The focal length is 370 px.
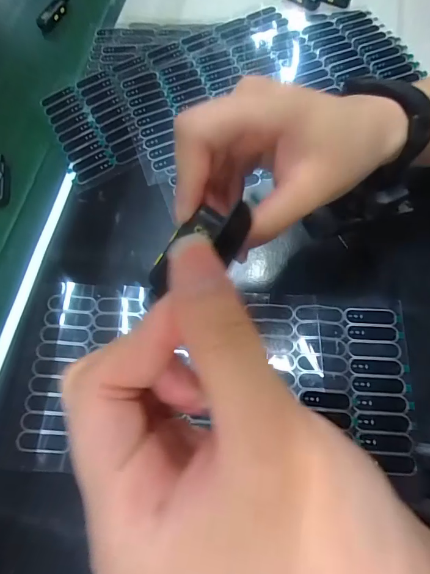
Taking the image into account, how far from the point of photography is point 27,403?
0.940 feet

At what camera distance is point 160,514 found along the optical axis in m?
0.083

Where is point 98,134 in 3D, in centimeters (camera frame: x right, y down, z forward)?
(-11.8, -15.5, 36.6)

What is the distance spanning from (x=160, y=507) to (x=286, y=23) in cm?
48.0

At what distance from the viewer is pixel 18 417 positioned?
28.4cm

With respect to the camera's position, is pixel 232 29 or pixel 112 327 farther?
pixel 232 29

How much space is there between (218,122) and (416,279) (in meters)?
0.264

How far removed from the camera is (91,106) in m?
0.376

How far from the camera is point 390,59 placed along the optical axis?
1.252ft

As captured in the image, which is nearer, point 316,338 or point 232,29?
point 316,338

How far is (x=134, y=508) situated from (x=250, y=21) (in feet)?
1.586

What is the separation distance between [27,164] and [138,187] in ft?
2.556

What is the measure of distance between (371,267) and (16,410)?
0.311 metres

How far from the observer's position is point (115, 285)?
1.040ft

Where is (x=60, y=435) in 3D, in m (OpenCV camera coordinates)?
(-0.114, 0.109, 0.278)

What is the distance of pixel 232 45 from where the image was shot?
0.391 meters

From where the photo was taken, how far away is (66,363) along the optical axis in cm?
29.6

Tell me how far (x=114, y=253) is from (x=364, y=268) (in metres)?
0.221

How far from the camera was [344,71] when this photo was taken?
1.239 ft

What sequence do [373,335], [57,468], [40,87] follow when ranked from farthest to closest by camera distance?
[40,87], [373,335], [57,468]

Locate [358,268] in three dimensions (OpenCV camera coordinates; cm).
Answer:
(12.6, -1.6, 32.7)

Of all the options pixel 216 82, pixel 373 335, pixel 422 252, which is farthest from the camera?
pixel 216 82

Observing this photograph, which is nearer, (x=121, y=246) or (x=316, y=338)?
(x=316, y=338)
